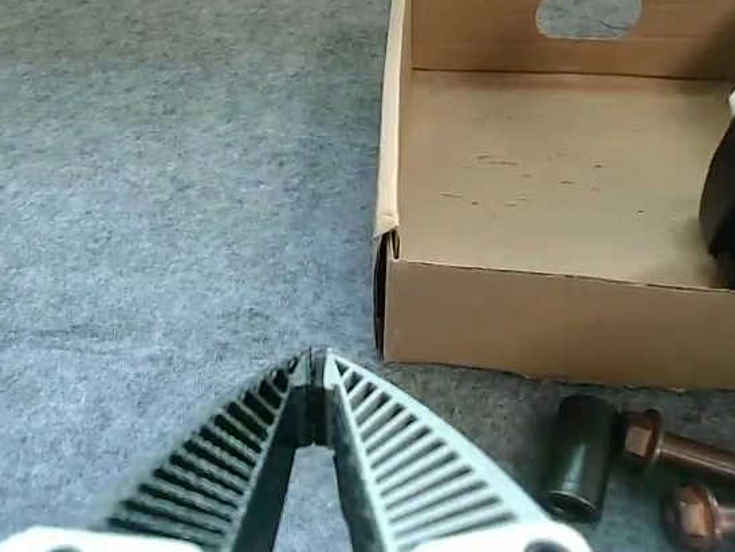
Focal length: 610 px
Q1. I need to know if the loose sleeve near (581, 458) is closer than 40 centimeters to the camera. True or false?
A1. True

Q2. Tell me the distance from the viewpoint to the box near (558, 323). Reply in plain English.
A2. About 17.2 centimeters from the camera.

Q3. Give the depth of point (69, 500) relative to the camera. Reply in plain English.
A3. 17.3 centimeters or so.

Q4. How much distance separates the camera from point (310, 515)? Reply in plain English.
A4. It's 17.4 centimeters away.

Q5. Along the viewing direction, how far away is point (303, 502)? Reply in plain English.
A5. Close to 17.6 centimeters.

